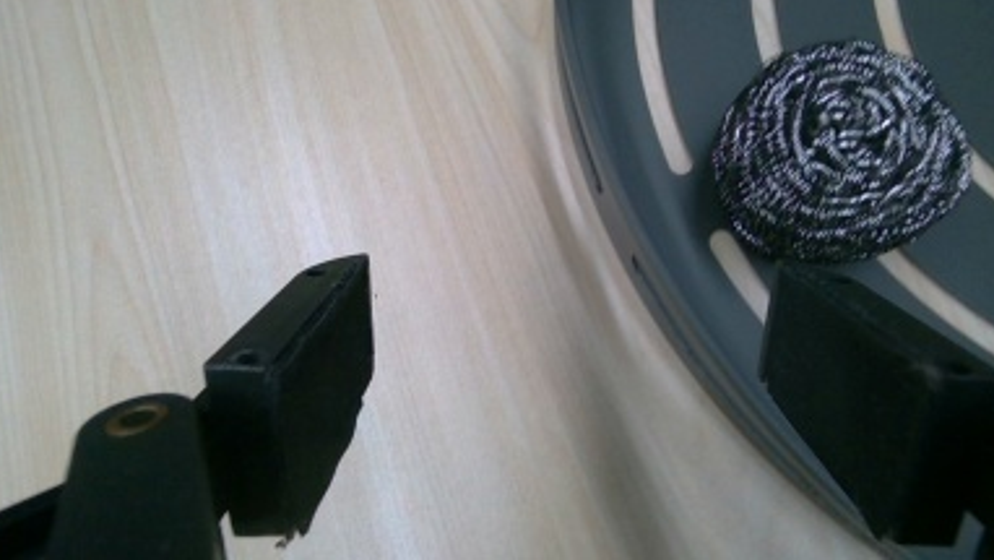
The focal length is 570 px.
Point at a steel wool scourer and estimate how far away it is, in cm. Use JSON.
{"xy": [844, 152], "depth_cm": 14.1}
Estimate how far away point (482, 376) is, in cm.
17.6
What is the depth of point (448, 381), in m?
0.177
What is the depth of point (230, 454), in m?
0.066
